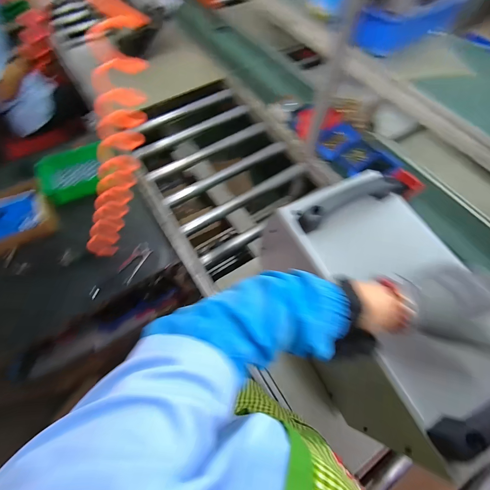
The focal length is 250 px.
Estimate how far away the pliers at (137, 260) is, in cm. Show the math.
Opposite edges: (148, 246), (123, 282)
Real span parallel to the image plane ~ 14.6 cm
Span in the image = sqrt((148 - 123)**2 + (282 - 246)**2) = 44 px
Depth = focal length * real span / span in the image = 250 * 14.6 / 44 = 83.0 cm
